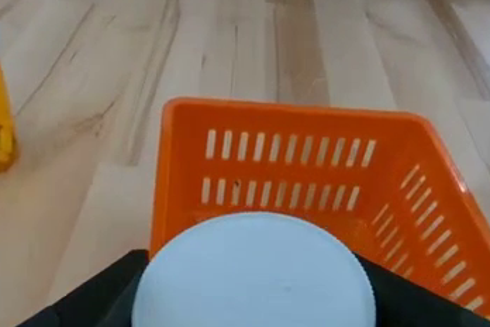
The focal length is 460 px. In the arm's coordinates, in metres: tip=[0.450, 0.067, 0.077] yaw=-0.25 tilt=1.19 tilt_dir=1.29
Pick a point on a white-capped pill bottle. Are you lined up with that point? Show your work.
White-capped pill bottle: pixel (254, 322)
Spot straight below the gripper: (246, 272)
Gap right in the image: about -0.002 m
Gap up in the image: about -0.024 m
Image right, in the arm's axes = (cos(yaw), sin(yaw)) = (cos(-0.25), sin(-0.25)) = (0.969, -0.247)
Image up, in the arm's axes = (-sin(yaw), cos(yaw)) = (0.247, 0.969)
Move = gap right * image right + gap up * image up = -0.002 * (0.969, -0.247) + (-0.024) * (0.247, 0.969) = (-0.008, -0.023) m
Goal = tip + move = (0.450, 0.067) + (-0.008, -0.023) = (0.442, 0.044) m
Length of the move = sqrt((-0.008)^2 + (-0.023)^2) = 0.024 m
Lined up (within 0.02 m)? 0.024 >= 0.02, so no
